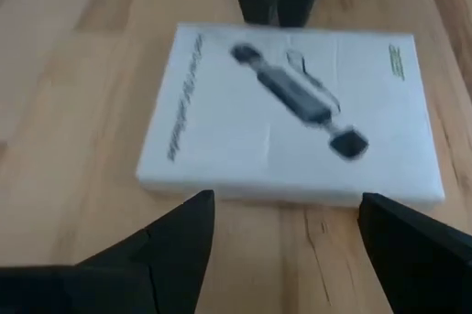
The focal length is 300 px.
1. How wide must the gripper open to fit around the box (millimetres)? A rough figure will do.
114
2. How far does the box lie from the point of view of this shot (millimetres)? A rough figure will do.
121
